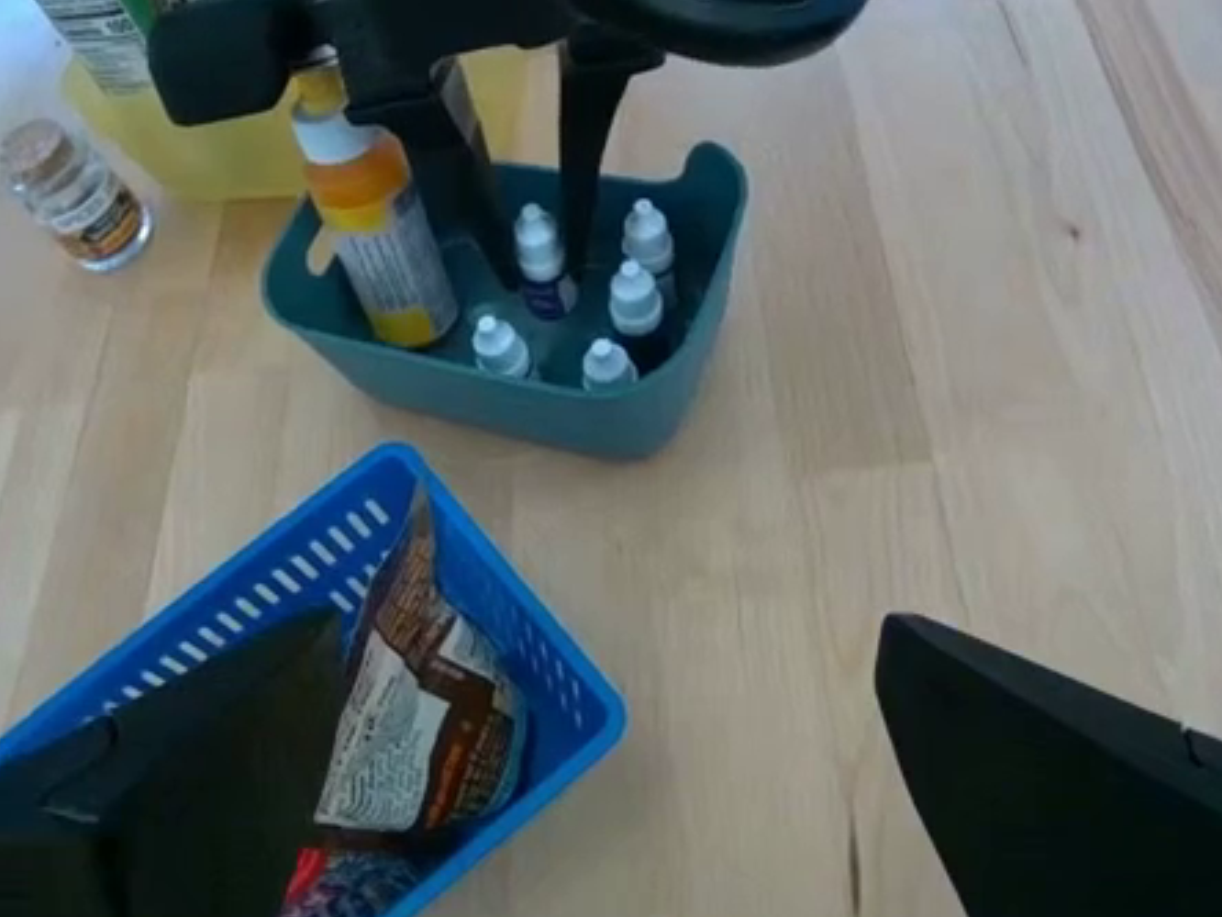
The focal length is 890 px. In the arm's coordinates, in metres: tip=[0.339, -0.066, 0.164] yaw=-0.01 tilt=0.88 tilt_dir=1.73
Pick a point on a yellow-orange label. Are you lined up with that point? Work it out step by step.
Yellow-orange label: at (359, 235)
Spot straight below the gripper: (677, 847)
Error right in the picture ≈ -0.089 m
Error up in the picture ≈ 0.187 m
Picture right, in the arm's axes = (cos(yaw), sin(yaw)) = (cos(-0.01), sin(-0.01)) = (1.000, -0.010)
Picture up, in the arm's axes = (-sin(yaw), cos(yaw)) = (0.010, 1.000)
Move = error right × picture right + error up × picture up = -0.089 × (1.000, -0.010) + 0.187 × (0.010, 1.000) = (-0.087, 0.188) m
Goal = tip + move = (0.339, -0.066) + (-0.087, 0.188) = (0.252, 0.122) m
Length of the move = √((-0.087)² + 0.188²) = 0.207 m
Lined up (within 0.02 m)? 0.207 ≥ 0.02, so no
